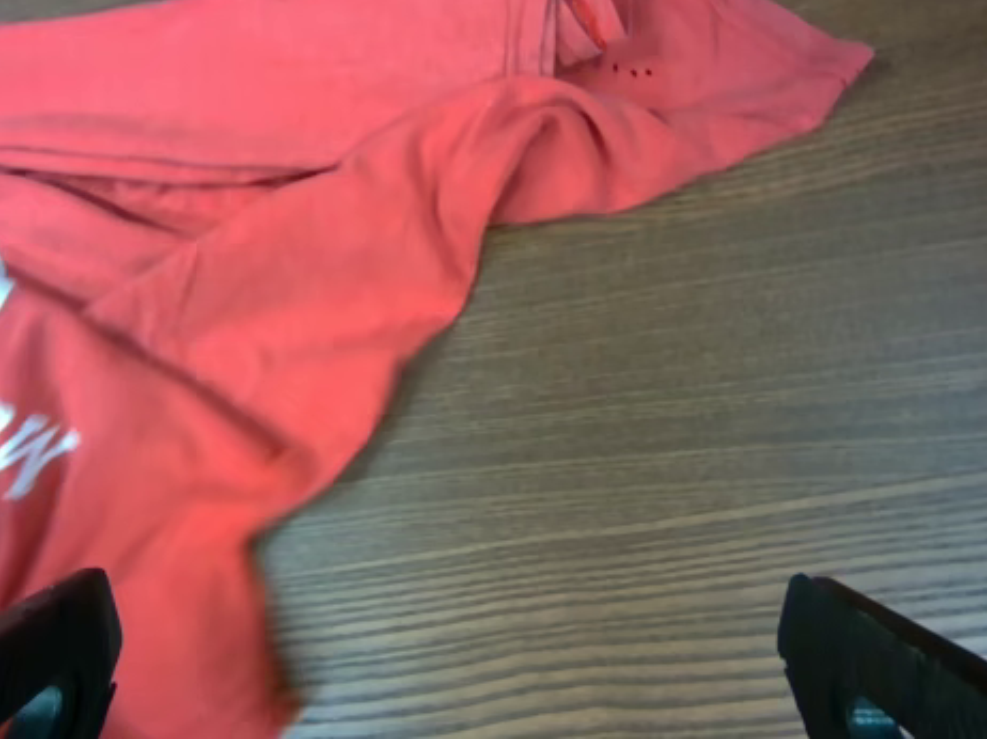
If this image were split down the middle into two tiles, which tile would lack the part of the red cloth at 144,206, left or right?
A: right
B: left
A
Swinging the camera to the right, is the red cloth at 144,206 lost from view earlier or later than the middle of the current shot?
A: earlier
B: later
A
